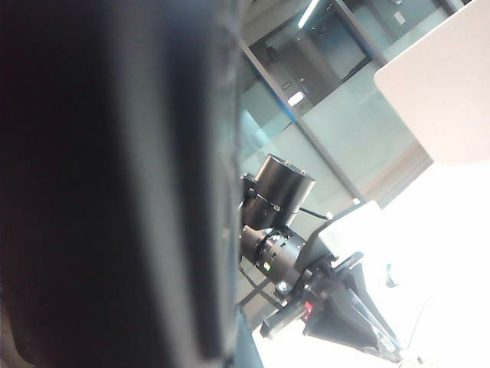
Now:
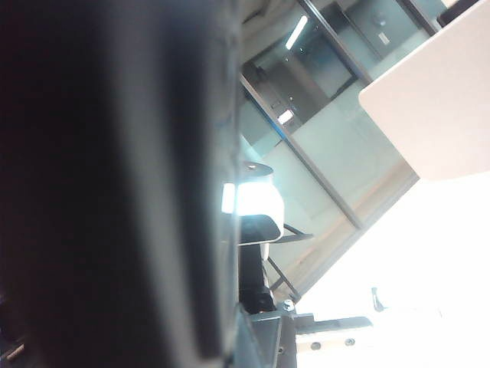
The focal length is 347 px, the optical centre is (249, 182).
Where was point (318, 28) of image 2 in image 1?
[332, 6]
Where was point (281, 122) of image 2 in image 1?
[291, 104]
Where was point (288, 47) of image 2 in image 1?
[300, 27]
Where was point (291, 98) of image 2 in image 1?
[302, 79]
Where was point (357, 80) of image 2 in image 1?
[370, 61]
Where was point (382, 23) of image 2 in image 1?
[398, 2]
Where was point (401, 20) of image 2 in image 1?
out of view
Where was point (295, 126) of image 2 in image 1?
[305, 108]
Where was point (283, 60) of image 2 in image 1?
[295, 40]
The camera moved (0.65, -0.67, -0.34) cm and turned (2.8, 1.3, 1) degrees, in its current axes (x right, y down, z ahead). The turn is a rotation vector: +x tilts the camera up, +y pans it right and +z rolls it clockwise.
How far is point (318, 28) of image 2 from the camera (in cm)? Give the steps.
In image 1: (332, 6)
Lens distortion: small
Without the rotation = (332, 6) rotated by (-2.8, -1.3, -1) degrees = (319, 26)
Parallax in y = 26 - 28 = -2 px, too small to triangulate
Depth by eye ~ 353.6 cm
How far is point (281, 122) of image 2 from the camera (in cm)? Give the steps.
In image 1: (291, 104)
Lens distortion: small
Without the rotation = (291, 104) rotated by (-2.8, -1.3, -1) degrees = (281, 121)
Parallax in y = 121 - 122 = -1 px, too small to triangulate
Depth by eye ~ 341.1 cm
